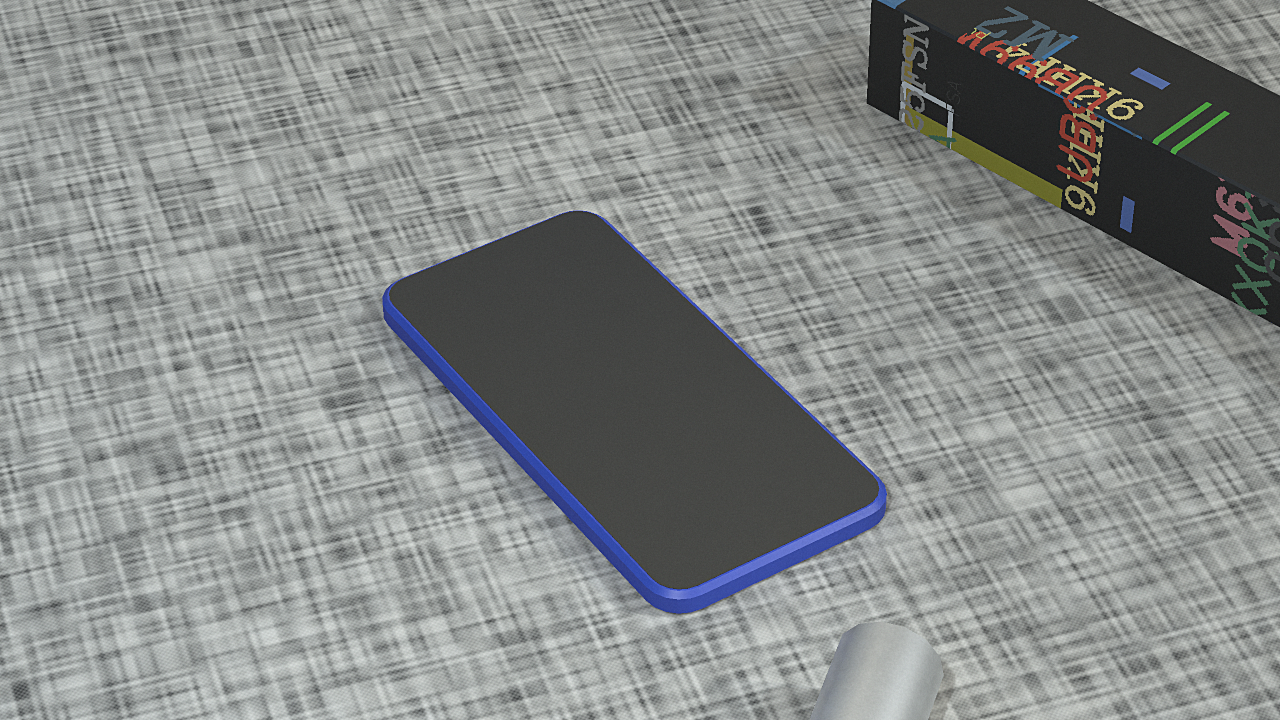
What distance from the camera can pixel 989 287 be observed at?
3.042 feet

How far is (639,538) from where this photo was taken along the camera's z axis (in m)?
0.838

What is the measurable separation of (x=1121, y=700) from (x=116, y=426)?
0.280 m

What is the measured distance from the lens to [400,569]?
84.2 cm

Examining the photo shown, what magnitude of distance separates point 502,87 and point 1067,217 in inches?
7.04

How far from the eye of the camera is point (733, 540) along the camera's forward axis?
83.7 centimetres

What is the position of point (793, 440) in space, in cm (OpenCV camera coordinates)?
(4.1, 2.1, 86.6)

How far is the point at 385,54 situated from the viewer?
101.6cm

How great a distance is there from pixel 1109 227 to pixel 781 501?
0.155 metres

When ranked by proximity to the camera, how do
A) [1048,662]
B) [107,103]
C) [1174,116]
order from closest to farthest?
[1048,662] → [1174,116] → [107,103]

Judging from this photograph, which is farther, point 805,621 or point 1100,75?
point 1100,75

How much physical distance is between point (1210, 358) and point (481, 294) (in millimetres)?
203

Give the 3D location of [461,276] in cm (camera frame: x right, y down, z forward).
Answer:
(-5.0, -2.3, 91.9)

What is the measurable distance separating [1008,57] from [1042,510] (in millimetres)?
153

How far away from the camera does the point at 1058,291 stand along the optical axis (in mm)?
926

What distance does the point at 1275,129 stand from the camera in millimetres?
915

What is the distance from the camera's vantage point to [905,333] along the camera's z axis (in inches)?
35.91

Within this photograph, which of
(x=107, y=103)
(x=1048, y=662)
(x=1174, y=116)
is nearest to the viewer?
(x=1048, y=662)

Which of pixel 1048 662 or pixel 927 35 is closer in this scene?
pixel 1048 662

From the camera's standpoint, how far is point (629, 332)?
900mm

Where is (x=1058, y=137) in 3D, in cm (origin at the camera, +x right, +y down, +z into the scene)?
(12.0, -6.4, 93.9)

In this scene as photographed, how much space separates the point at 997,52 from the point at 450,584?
0.774 feet

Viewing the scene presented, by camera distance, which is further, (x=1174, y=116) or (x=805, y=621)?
(x=1174, y=116)
